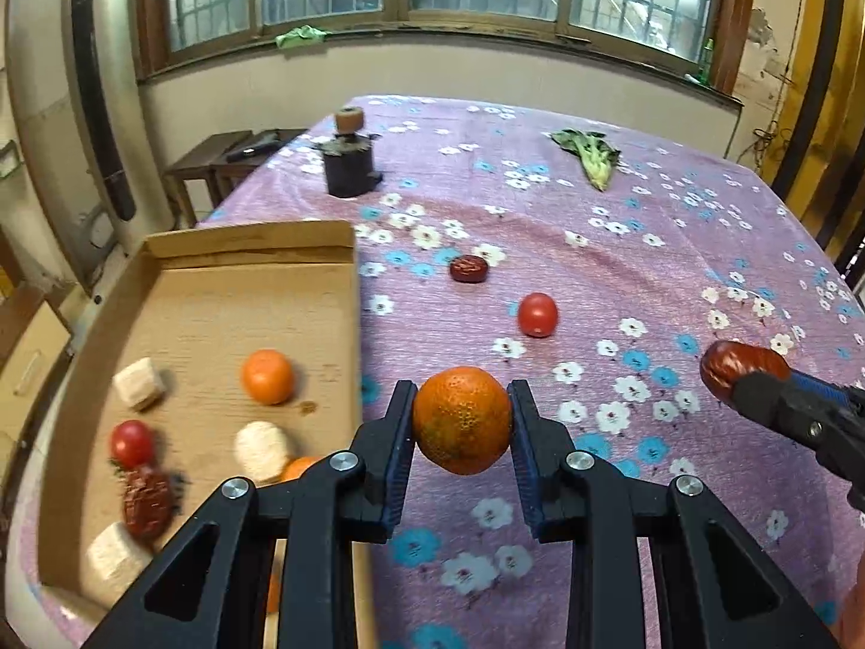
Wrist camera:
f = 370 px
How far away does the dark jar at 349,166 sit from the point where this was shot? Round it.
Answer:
About 35 cm.
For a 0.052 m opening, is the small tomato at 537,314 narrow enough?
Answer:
Yes
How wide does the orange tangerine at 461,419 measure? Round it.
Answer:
I'd put it at 3 cm.
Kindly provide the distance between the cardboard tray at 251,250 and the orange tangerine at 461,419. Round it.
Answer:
~26 cm
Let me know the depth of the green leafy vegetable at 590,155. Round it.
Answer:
I'd say 47 cm.
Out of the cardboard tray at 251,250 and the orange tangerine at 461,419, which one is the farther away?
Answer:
The cardboard tray lies farther out.
